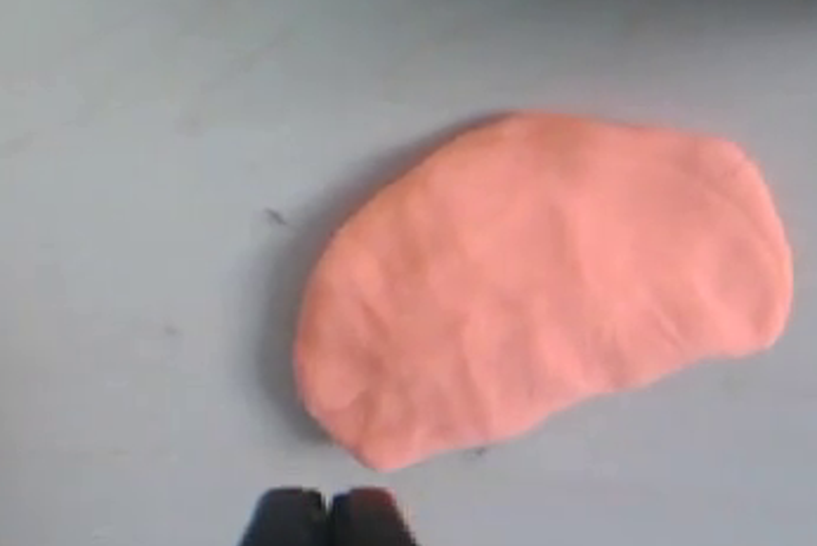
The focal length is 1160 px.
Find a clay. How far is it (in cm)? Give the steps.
Pixel: (560, 261)
Edges: (295, 351), (765, 187)
Apparent size = √((765 - 295)² + (351 - 187)²) = 498 px
Actual size ≈ 7.5 cm
Distance = focal length · actual size / apparent size = 1160 · 7.5 / 498 = 17.5 cm
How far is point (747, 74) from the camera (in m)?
0.172
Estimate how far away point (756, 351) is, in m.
0.185
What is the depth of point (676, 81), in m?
0.174
